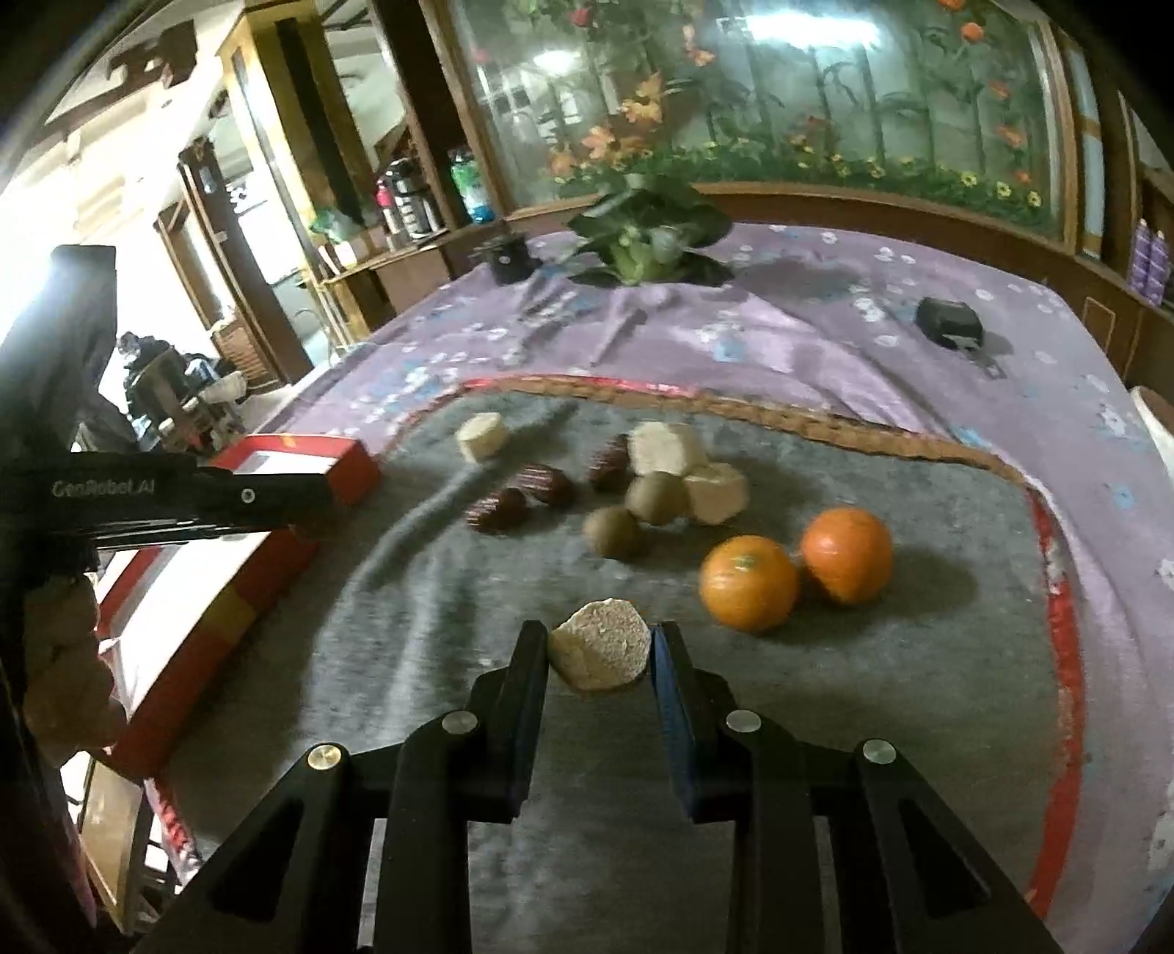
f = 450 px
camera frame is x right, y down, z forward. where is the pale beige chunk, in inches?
(0.1, 1.4, 4.6)
